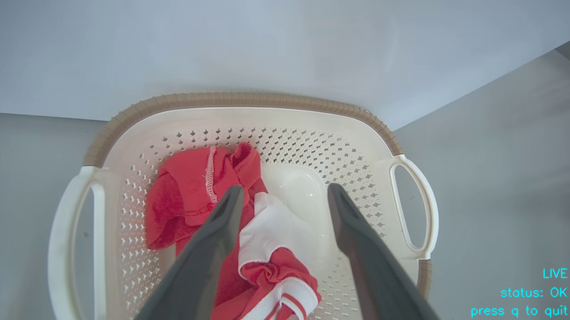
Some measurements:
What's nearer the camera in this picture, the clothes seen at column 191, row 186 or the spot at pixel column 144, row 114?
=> the spot at pixel column 144, row 114
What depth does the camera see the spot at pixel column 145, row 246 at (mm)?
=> about 200 millimeters
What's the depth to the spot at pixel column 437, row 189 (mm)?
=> about 525 millimeters
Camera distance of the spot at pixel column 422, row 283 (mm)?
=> about 208 millimeters
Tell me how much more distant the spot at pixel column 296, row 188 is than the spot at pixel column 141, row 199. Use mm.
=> about 99 millimeters
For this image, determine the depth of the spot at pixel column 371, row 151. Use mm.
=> about 238 millimeters
